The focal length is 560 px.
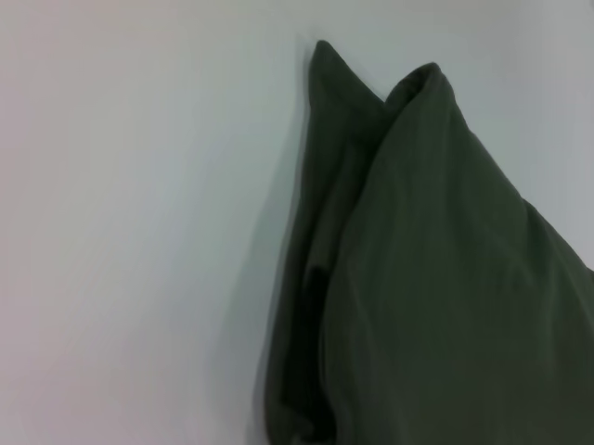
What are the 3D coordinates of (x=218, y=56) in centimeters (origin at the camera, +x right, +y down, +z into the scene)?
(-3.2, -7.7, 25.5)

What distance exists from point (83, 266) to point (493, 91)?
1.245 ft

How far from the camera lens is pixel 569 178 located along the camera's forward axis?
491 mm

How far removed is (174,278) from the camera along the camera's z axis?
0.195 m

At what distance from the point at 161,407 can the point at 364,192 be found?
0.416ft

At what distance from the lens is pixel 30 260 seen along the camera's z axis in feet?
0.543

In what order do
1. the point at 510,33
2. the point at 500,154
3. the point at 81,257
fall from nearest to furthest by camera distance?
1. the point at 81,257
2. the point at 500,154
3. the point at 510,33

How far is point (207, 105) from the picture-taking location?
23.9 centimetres

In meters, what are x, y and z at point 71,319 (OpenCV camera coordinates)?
(-0.064, 0.027, 0.167)

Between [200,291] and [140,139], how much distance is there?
0.199 feet

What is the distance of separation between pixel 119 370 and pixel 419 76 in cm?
20.3

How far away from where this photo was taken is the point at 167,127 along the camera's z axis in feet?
0.720

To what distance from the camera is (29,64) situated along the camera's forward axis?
191mm

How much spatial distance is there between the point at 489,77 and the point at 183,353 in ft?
1.237

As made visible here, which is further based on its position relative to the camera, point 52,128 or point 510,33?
point 510,33

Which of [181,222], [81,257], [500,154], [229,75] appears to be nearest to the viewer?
[81,257]

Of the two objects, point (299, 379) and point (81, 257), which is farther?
point (299, 379)

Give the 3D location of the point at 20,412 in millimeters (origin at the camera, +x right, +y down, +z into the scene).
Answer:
(-70, 49, 149)

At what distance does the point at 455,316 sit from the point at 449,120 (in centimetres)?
9.8

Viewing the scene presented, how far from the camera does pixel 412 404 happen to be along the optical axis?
232 mm

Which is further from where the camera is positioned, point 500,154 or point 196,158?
point 500,154

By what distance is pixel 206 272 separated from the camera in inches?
8.06

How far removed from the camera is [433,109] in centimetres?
27.8
